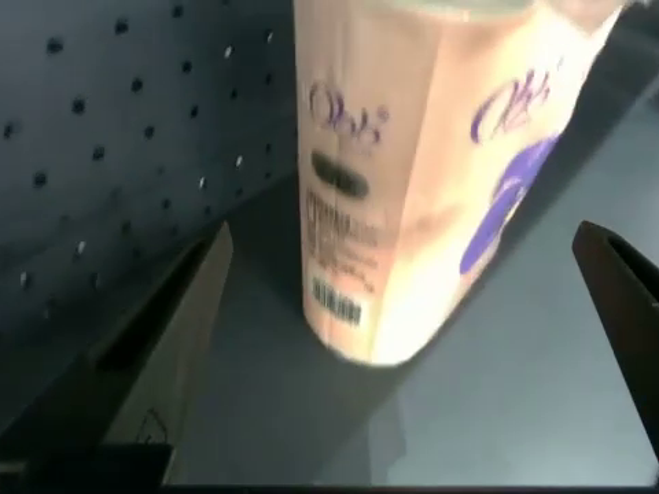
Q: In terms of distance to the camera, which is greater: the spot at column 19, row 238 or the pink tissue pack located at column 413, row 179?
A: The spot at column 19, row 238
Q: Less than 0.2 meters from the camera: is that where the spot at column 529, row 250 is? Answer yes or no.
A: No
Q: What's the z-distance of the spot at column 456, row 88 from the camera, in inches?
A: 4.5 inches
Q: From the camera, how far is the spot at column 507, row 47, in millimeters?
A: 106 millimeters
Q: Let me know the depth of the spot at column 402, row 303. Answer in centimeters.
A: 18.3 centimeters
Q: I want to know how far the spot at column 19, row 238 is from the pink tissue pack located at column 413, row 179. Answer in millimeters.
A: 164 millimeters
